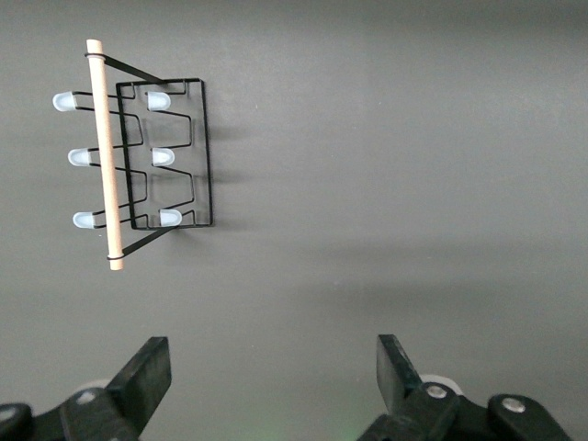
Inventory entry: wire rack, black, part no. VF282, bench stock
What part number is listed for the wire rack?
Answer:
The listed part number is VF282.
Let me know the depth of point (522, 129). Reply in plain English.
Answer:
Looks like 21.0in.
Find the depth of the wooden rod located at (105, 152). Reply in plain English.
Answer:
Maybe 14.0in.
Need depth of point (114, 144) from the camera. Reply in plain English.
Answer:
The depth is 22.0in.
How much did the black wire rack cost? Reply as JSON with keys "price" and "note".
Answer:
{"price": null, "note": "can't tell the cost from a photo"}
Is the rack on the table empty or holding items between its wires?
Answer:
The rack is empty, with nothing held between its wires.
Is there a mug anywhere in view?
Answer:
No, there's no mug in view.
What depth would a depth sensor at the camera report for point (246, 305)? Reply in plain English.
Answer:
Approximately 23.7in.
